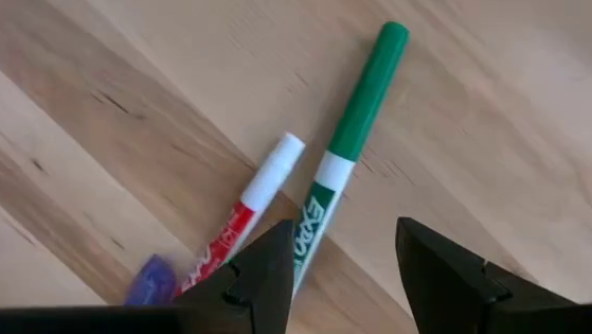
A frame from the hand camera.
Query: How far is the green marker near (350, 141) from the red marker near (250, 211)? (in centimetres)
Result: The distance is about 4.5 centimetres.
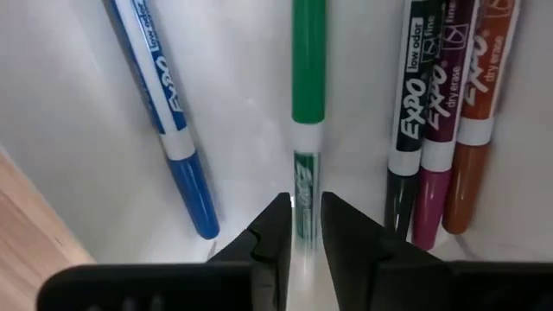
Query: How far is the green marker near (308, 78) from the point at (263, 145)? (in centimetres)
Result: The distance is about 3.9 centimetres.
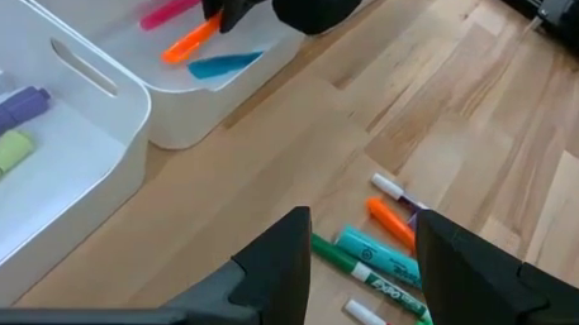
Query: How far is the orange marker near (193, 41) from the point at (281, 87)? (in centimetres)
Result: The distance is about 8.6 centimetres.
